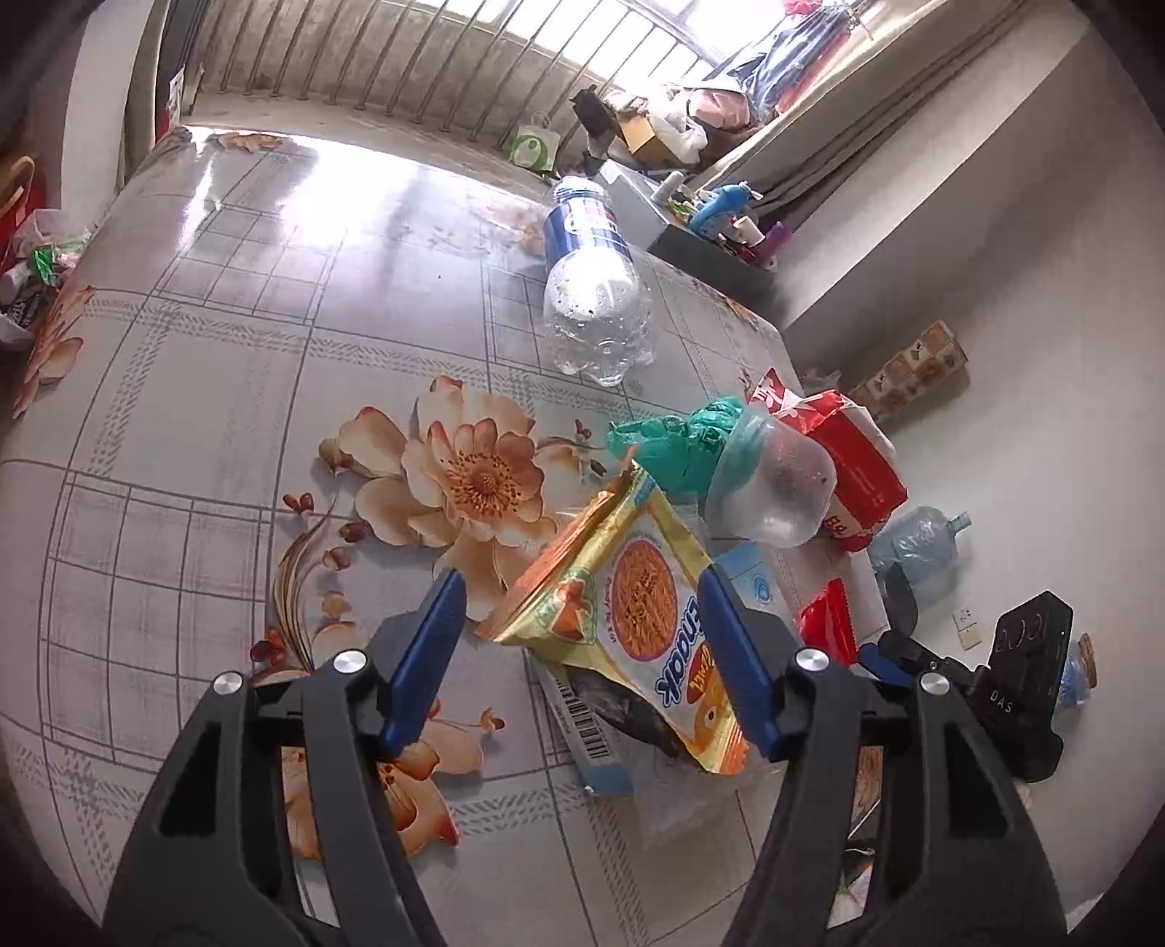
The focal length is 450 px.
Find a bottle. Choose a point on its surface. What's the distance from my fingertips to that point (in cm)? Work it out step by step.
Where the fingertips would meet: at (585, 580), depth ≈ 13.1 cm
Bottle: at (596, 310), depth ≈ 23.6 cm
Forward = object depth - fingertip depth = 23.6 - 13.1 = 10.5 cm
Right of the fingertips ≈ 0.6 cm
Down from the fingertips ≈ -11.9 cm
Distance = √(forward² + right² + down²) = √(10.5² + 0.6² + (-11.9)²) = 15.9 cm
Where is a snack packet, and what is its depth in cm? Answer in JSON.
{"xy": [604, 606], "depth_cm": 11.9}
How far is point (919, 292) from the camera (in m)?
1.309
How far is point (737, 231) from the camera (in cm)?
115.6
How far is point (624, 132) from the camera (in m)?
1.371
